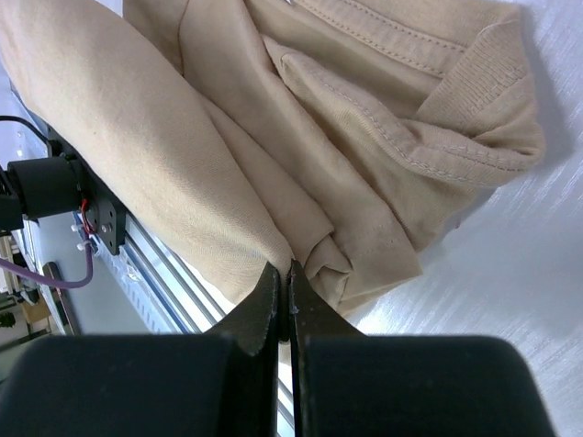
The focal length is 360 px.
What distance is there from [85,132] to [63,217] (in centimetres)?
44.1

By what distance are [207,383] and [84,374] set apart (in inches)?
0.44

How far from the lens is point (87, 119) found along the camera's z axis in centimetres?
15.8

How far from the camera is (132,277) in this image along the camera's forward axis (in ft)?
1.200

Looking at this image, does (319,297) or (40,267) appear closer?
(319,297)

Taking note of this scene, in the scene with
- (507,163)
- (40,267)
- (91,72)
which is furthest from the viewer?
(40,267)

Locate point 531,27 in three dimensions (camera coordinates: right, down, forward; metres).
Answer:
(0.070, -0.056, 0.104)

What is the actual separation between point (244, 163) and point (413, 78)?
78mm

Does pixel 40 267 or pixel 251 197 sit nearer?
pixel 251 197

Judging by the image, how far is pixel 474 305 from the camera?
0.136 meters

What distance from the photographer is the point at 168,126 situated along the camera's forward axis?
14.8 cm

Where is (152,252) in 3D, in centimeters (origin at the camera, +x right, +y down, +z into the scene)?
(-12.9, 3.2, 33.2)

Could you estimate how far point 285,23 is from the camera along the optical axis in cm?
16.0

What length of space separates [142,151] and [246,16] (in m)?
0.082

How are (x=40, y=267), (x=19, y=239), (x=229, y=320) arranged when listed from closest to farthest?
1. (x=229, y=320)
2. (x=40, y=267)
3. (x=19, y=239)

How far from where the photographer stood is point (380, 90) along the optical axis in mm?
140

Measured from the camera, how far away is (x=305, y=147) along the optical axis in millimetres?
159

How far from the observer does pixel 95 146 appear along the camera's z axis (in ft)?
0.529

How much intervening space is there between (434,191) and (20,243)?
107.6 cm

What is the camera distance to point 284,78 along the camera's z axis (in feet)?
0.518

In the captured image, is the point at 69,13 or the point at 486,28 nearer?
the point at 486,28

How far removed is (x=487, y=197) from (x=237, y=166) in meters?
0.096

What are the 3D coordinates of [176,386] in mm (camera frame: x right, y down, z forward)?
(-10, 15, 31)
